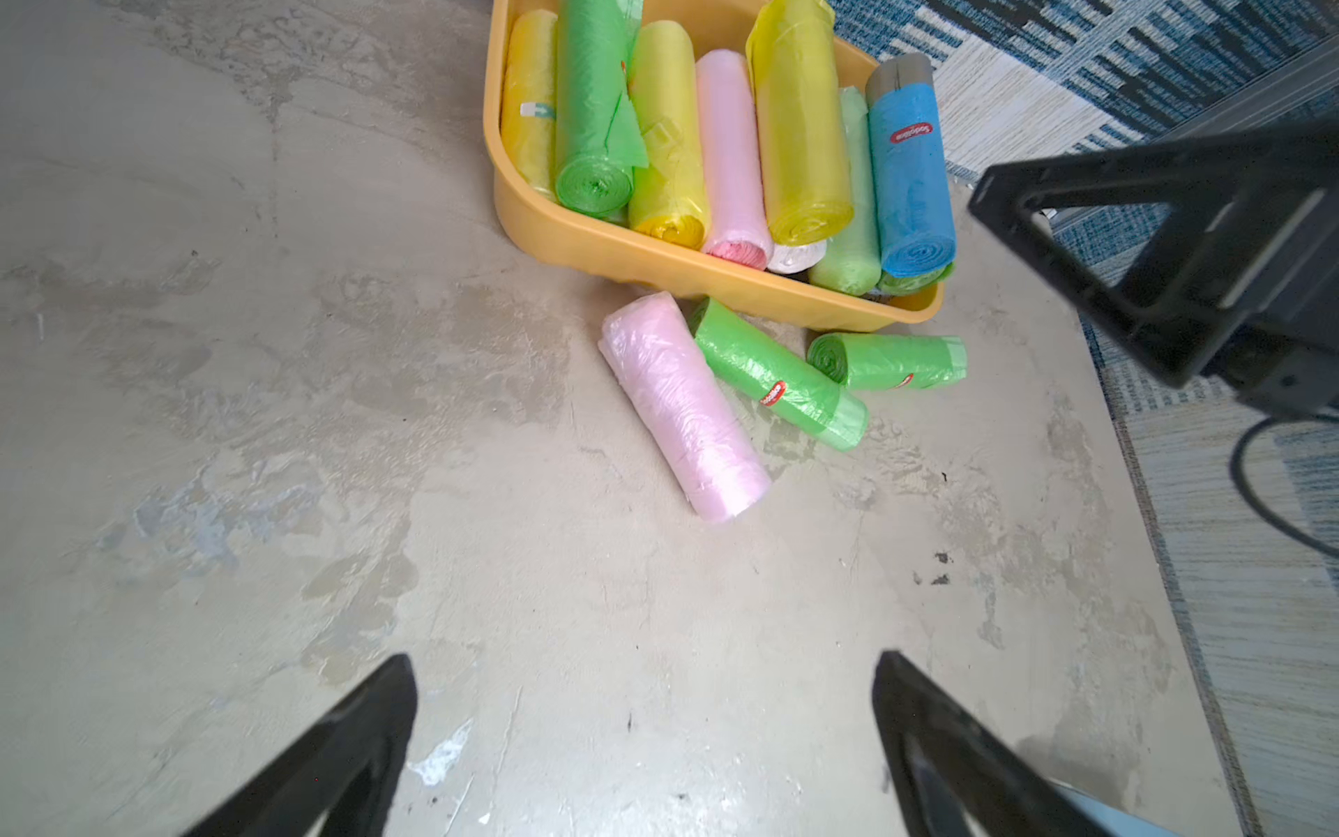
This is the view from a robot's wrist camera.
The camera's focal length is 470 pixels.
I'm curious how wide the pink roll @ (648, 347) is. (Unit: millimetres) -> Roughly 48 mm.
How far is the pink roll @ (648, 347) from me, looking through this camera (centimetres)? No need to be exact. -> Roughly 27 cm.
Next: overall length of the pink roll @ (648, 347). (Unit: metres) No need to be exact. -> Roughly 0.13 m.
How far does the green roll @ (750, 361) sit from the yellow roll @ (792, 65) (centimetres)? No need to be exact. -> Roughly 16 cm.
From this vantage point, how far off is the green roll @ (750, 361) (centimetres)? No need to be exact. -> Roughly 31 cm.
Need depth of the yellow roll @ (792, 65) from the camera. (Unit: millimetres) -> Roughly 275 mm.
